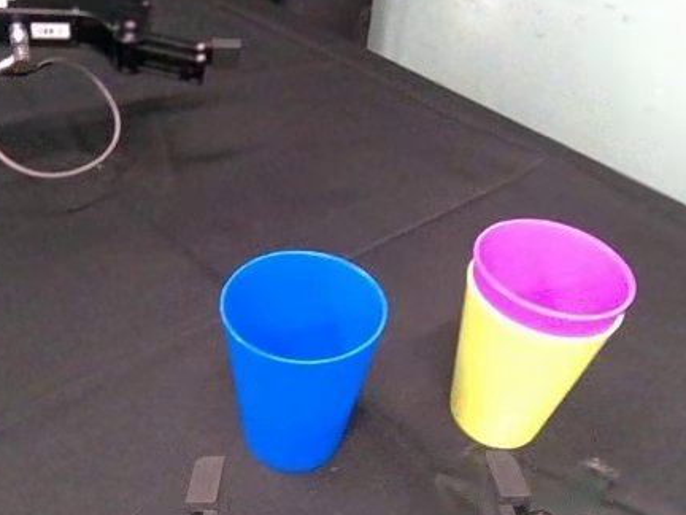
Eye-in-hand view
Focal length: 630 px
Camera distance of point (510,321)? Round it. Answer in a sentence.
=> Point (510,321) lies at roughly 24 centimetres from the camera.
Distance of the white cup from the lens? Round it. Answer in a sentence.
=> The camera can't see the white cup from here.
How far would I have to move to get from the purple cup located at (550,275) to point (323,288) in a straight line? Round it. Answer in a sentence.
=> A straight line from the purple cup located at (550,275) to point (323,288) would be 11 centimetres long.
